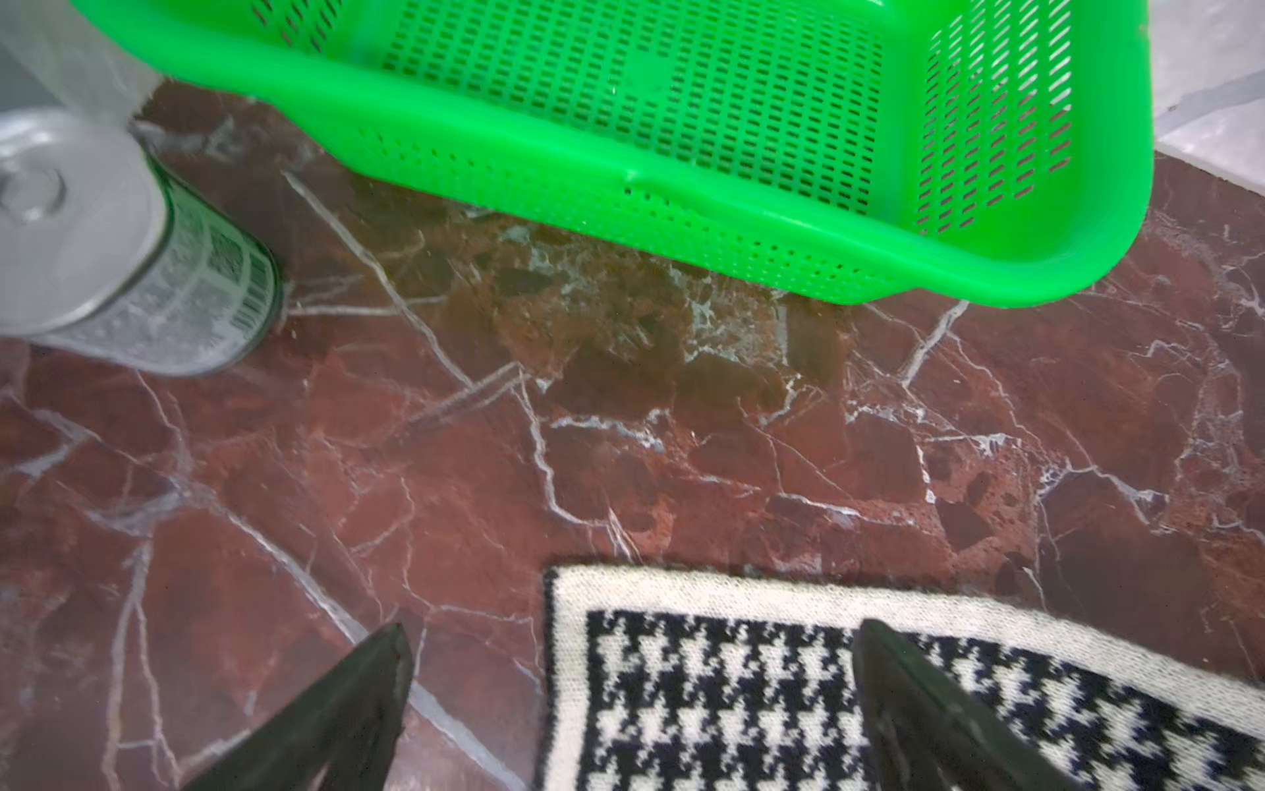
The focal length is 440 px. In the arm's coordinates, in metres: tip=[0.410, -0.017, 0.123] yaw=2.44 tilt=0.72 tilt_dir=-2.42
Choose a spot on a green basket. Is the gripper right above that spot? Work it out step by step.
Green basket: pixel (827, 149)
Where the gripper would land: (599, 573)
Offset right in the image ≈ 0.129 m
Offset up in the image ≈ 0.212 m
Image right, in the arm's axes = (cos(yaw), sin(yaw)) = (cos(2.44), sin(2.44)) = (-0.764, 0.645)
Image up, in the arm's axes = (-sin(yaw), cos(yaw)) = (-0.645, -0.764)
Move = offset right × image right + offset up × image up = 0.129 × (-0.764, 0.645) + 0.212 × (-0.645, -0.764) = (-0.235, -0.079) m
Target = tip + move = (0.410, -0.017) + (-0.235, -0.079) = (0.175, -0.096) m
Length of the move = √((-0.235)² + (-0.079)²) = 0.248 m
Lined up (within 0.02 m)? 0.248 ≥ 0.02, so no
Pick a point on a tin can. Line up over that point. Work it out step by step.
Tin can: pixel (138, 281)
Where the gripper would land: (599, 573)
Offset right in the image ≈ -0.161 m
Offset up in the image ≈ 0.097 m
Image right, in the arm's axes = (cos(yaw), sin(yaw)) = (cos(2.44), sin(2.44)) = (-0.764, 0.645)
Image up, in the arm's axes = (-sin(yaw), cos(yaw)) = (-0.645, -0.764)
Move = offset right × image right + offset up × image up = -0.161 × (-0.764, 0.645) + 0.097 × (-0.645, -0.764) = (0.060, -0.178) m
Target = tip + move = (0.410, -0.017) + (0.060, -0.178) = (0.470, -0.195) m
Length of the move = √(0.060² + (-0.178)²) = 0.188 m
Lined up to begin with (within 0.02 m)? 0.188 ≥ 0.02, so no
